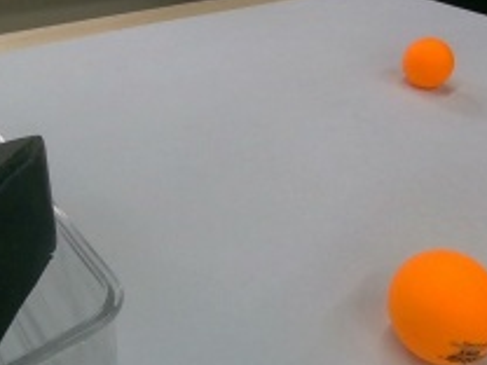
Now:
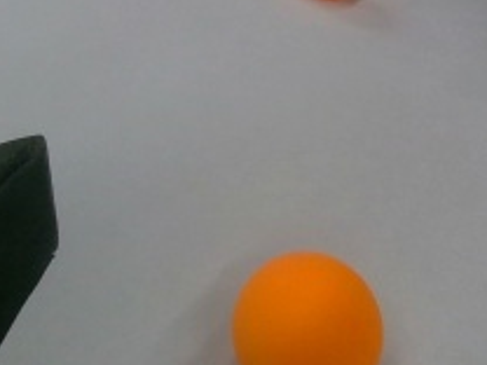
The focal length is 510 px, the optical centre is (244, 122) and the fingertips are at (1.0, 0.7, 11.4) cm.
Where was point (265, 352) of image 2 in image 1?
[418, 311]
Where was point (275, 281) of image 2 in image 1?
[422, 265]
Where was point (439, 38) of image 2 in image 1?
out of view
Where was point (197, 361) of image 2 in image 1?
[353, 332]
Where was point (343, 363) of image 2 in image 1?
[479, 321]
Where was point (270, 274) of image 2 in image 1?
[417, 262]
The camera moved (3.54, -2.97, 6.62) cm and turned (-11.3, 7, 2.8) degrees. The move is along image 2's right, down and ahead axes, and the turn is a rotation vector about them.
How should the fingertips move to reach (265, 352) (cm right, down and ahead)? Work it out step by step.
Match in image 1: (418, 311)
Lens distortion: small
Without the rotation = (418, 311) rotated by (11.3, -7, -2.8) degrees = (350, 192)
Parallax in y = 192 - 352 = -160 px
Pixels from centre = 192 - 122 = 70 px
Depth = (focal length * move down - pixels from centre * move ahead) / parallax = (510 * (-2.97) - 70 * 6.62) / (-160) = (-1514.7 - 463.4) / (-160) = -1978.1 / (-160) = 12.4 cm
Right of the camera = (x - centre x) * depth / focal length = (265 - 244) * 12.4 / 510 = 0.5 cm
Down from the camera = (y - centre y) * depth / focal length = (352 - 122) * 12.4 / 510 = 5.6 cm
Offset = (right, down, depth) - fingertips = (0.5, 5.6, 12.4) - (1.0, 0.7, 11.4) = (-0.5, 4.9, 1.0) cm
Between the fingers? no
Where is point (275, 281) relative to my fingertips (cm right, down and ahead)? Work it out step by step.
Match in image 1: (422, 265)
Lens distortion: small
Without the rotation = (422, 265) rotated by (11.3, -7, -2.8) degrees = (354, 151)
Parallax in y = 151 - 281 = -130 px
Pixels from centre = 151 - 122 = 29 px
Depth = (focal length * move down - pixels from centre * move ahead) / parallax = (510 * (-2.97) - 29 * 6.62) / (-130) = (-1514.7 - 191.98) / (-130) = -1706.68 / (-130) = 13.1 cm
Right of the camera = (x - centre x) * depth / focal length = (275 - 244) * 13.1 / 510 = 0.8 cm
Down from the camera = (y - centre y) * depth / focal length = (281 - 122) * 13.1 / 510 = 4.1 cm
Offset = (right, down, depth) - fingertips = (0.8, 4.1, 13.1) - (1.0, 0.7, 11.4) = (-0.2, 3.4, 1.7) cm
Between the fingers? no
